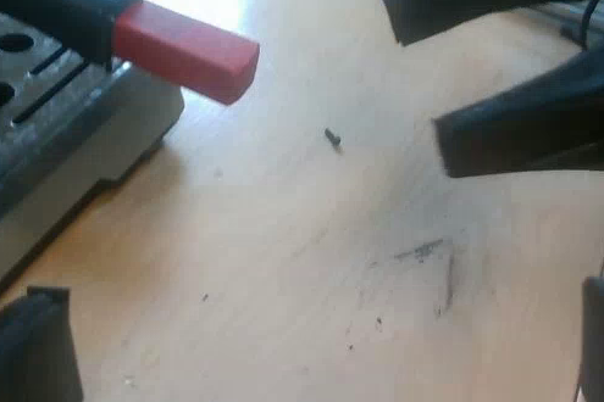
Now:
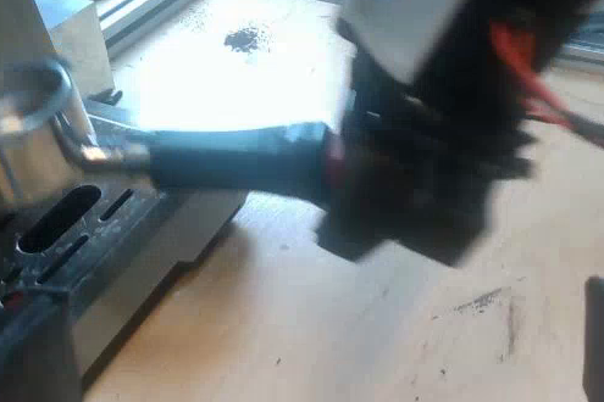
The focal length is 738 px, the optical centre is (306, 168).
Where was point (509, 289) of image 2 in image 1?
[450, 241]
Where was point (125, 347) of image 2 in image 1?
[31, 269]
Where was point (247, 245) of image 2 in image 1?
[177, 167]
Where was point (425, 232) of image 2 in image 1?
moved
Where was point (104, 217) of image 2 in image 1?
[17, 120]
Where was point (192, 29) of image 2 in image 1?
out of view
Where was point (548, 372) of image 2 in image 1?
[484, 330]
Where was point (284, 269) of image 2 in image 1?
[217, 198]
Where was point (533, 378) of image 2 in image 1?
[470, 335]
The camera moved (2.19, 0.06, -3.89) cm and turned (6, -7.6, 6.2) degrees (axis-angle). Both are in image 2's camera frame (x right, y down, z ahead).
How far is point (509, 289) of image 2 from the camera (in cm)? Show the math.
Match in image 1: (450, 241)
Lens distortion: small
Corrected for the turn = (450, 241) rotated by (-6, 7.6, -6.2) degrees = (570, 302)
Disparity in x = 570 - 509 = 61 px
Pixels from centre = 570 - 306 = 264 px
Depth = (focal length * move right - pixels from centre * move ahead) / disparity = (738 * 2.19 - 264 * (-3.89)) / 61 = (1616.22 - (-1026.96)) / 61 = 2643.18 / 61 = 43.3 cm
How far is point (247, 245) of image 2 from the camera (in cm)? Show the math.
Match in image 1: (177, 167)
Lens distortion: small
Corrected for the turn = (177, 167) rotated by (-6, 7.6, -6.2) degrees = (280, 253)
Disparity in x = 280 - 247 = 33 px
Pixels from centre = 280 - 306 = -26 px
Depth = (focal length * move right - pixels from centre * move ahead) / disparity = (738 * 2.19 - (-26) * (-3.89)) / 33 = (1616.22 - 101.14) / 33 = 1515.08 / 33 = 45.9 cm
